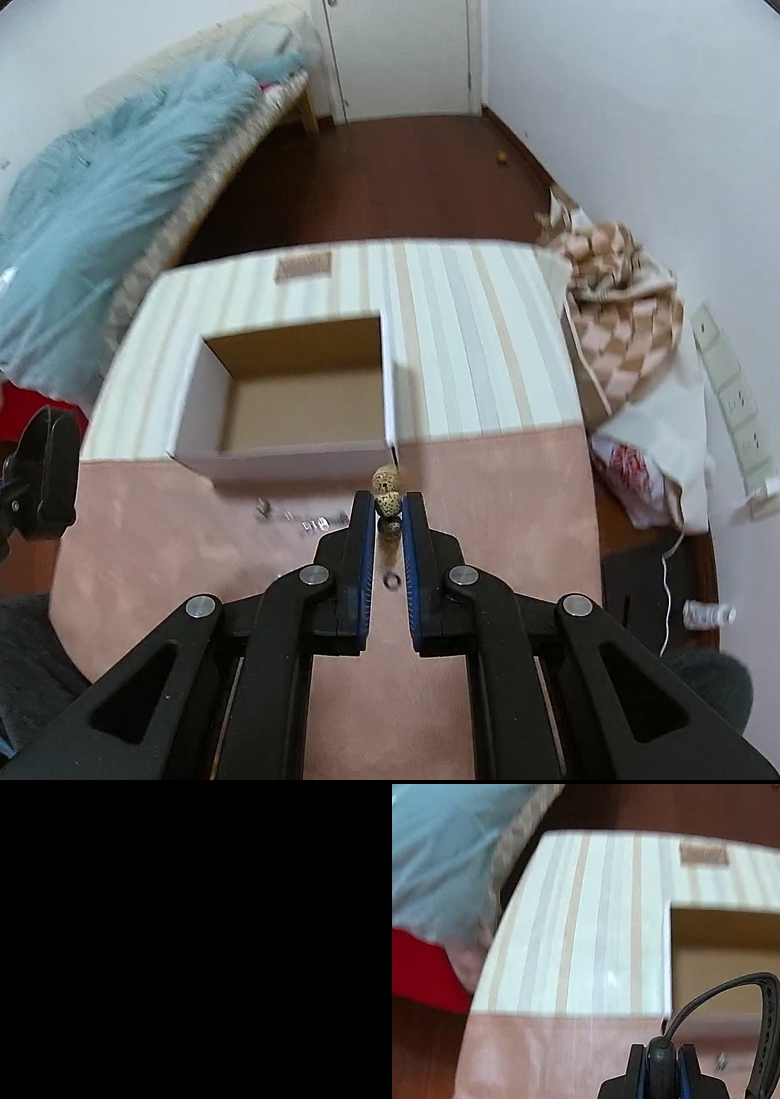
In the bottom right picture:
Is the black watch seen at x=661, y=1082 nearer to the point the photo was taken from than pixel x=756, y=994? Write 1 for yes and 0 for no.

1

Is the striped cloth seen at x=583, y=925 nearer to the point the photo was taken from than the open cardboard box seen at x=737, y=954? Write 1 for yes and 0 for no.

0

Is pixel x=618, y=811 nearer to the point the photo was taken from than pixel x=751, y=937? Write 1 for yes and 0 for no.

0

Is pixel x=528, y=1022 nearer to the point the photo was taken from than pixel x=595, y=1082? Write 1 for yes and 0 for no.

0

How far from the camera would you say pixel x=543, y=1090 is, in meters? Use a full sentence.

The picture puts pixel x=543, y=1090 at a depth of 0.283 m.

Along the viewing direction, how far away is pixel x=718, y=931, in meters? Use a full sentence.

The camera sees pixel x=718, y=931 at a depth of 0.319 m.

How much distance lies between the black watch seen at x=661, y=1082 and the open cardboard box seen at x=737, y=954, point to point, in meters? Use a full sentence.

A string stretched from the black watch seen at x=661, y=1082 to the open cardboard box seen at x=737, y=954 would measure 0.281 m.

